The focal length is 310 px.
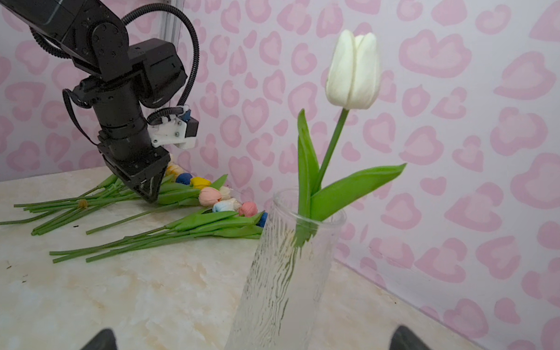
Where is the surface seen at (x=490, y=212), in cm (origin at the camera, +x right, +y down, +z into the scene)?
(31.5, 5.3, 50.5)

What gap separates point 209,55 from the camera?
0.737 metres

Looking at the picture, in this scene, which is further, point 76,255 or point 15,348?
point 76,255

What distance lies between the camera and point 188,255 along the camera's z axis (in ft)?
1.611

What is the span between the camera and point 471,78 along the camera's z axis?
495 millimetres

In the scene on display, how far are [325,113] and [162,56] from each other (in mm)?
327

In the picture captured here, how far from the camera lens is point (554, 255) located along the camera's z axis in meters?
0.475

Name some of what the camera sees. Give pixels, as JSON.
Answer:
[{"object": "clear ribbed glass vase", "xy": [281, 307]}]

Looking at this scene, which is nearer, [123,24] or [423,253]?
[123,24]

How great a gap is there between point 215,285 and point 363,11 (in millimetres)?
495

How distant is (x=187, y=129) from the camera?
1.603 feet

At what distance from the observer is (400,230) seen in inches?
22.58

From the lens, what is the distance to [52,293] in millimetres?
352

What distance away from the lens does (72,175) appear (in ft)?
1.973

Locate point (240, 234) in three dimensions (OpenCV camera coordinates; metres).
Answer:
(-0.075, 0.101, 0.565)

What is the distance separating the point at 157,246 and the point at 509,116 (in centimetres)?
55.7

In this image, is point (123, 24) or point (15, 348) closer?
point (15, 348)

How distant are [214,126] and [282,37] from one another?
0.256 metres
